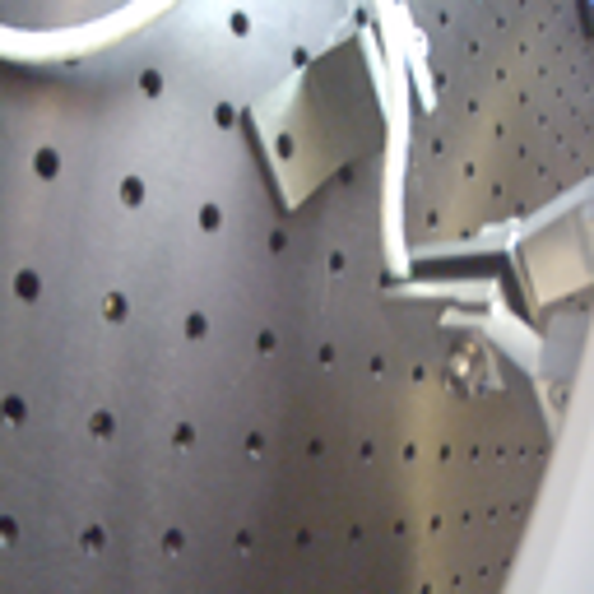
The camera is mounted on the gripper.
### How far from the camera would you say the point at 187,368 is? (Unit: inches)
approx. 5.4 inches

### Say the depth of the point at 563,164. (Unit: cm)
approx. 27.6 centimetres

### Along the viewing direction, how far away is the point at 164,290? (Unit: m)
approx. 0.133 metres

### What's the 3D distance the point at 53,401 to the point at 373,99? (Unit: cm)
approx. 11.1 centimetres

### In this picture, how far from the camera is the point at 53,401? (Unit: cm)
approx. 11.5 centimetres

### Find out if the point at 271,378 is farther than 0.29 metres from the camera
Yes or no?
no

